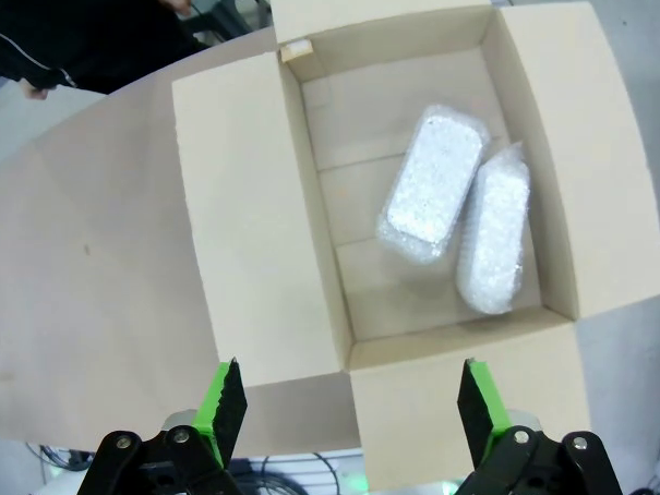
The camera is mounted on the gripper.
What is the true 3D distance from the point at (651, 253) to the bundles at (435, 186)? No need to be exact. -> around 258 millimeters
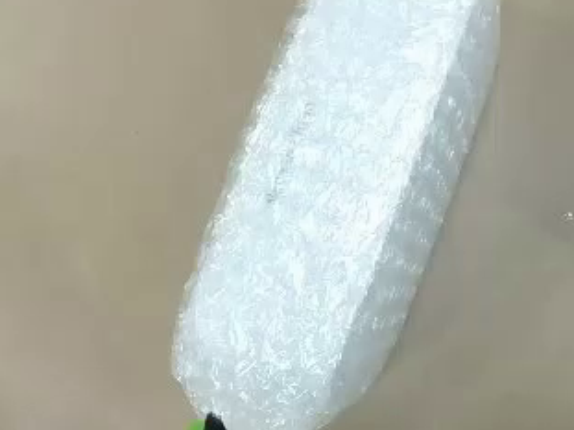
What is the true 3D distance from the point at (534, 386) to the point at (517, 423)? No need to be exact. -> around 15 millimeters
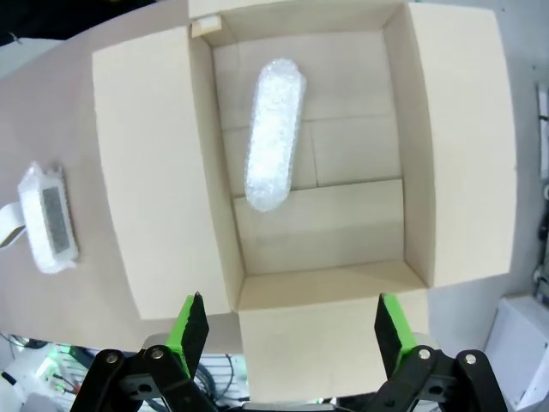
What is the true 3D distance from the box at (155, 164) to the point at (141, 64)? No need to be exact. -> around 116 millimeters
